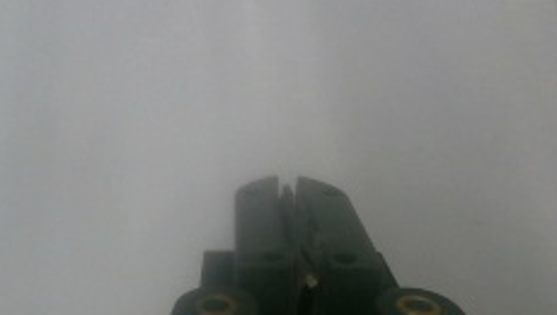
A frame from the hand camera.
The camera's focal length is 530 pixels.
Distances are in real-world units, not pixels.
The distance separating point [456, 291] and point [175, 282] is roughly 6.0 cm.
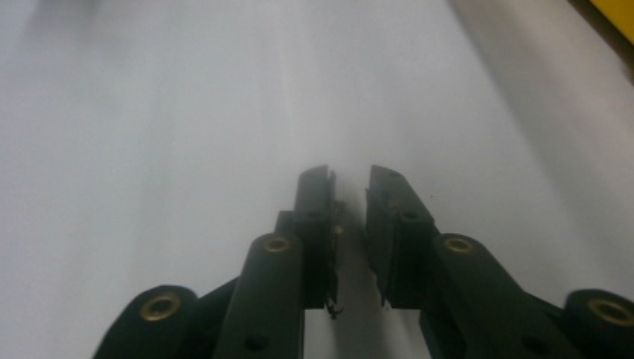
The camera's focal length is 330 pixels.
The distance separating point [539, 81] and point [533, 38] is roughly 2.8 cm.
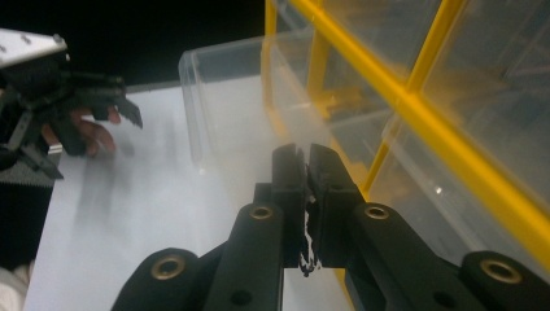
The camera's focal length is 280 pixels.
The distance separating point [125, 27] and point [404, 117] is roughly 105.5 cm.
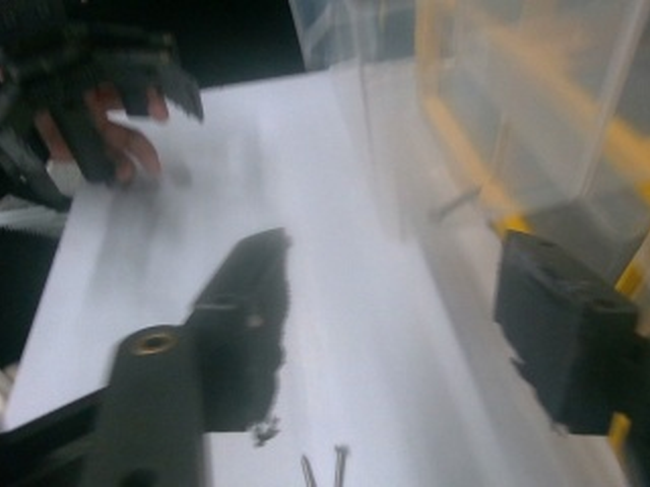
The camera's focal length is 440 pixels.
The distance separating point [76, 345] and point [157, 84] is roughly 17.4 cm.
